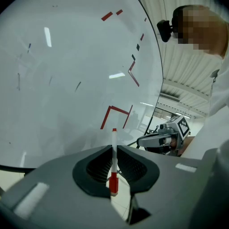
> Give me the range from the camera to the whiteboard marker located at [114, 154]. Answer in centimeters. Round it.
around 11 centimetres
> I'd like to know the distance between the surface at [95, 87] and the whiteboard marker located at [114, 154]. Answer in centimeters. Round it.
around 15 centimetres
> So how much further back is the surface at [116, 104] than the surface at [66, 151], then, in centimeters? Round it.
around 9 centimetres
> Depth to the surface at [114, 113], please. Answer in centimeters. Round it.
around 24 centimetres
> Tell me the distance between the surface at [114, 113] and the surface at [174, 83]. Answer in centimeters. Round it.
around 316 centimetres
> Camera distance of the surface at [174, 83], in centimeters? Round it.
around 197 centimetres
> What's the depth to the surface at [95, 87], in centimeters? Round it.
around 15 centimetres
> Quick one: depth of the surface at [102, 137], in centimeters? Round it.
around 24 centimetres
